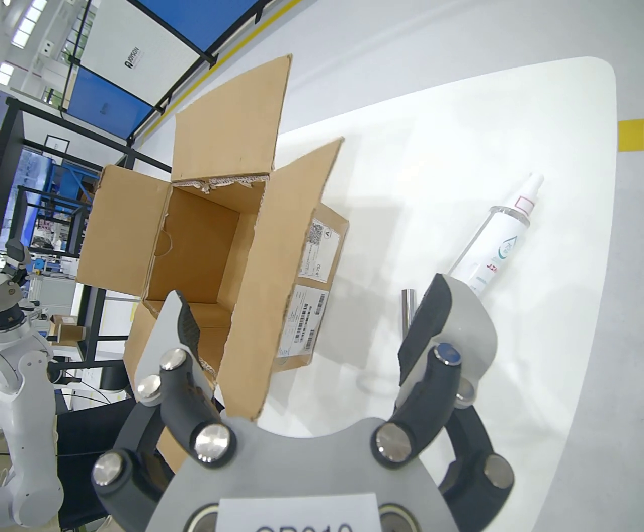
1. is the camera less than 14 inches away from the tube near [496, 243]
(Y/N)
Y.
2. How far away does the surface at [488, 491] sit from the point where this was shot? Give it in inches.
2.3 inches.
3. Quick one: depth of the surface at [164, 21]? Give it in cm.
204.2 centimeters.
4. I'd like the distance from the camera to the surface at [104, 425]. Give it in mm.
783 millimeters.
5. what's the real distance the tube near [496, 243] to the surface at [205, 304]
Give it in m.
0.514 meters.
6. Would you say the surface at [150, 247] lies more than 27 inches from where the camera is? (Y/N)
N.
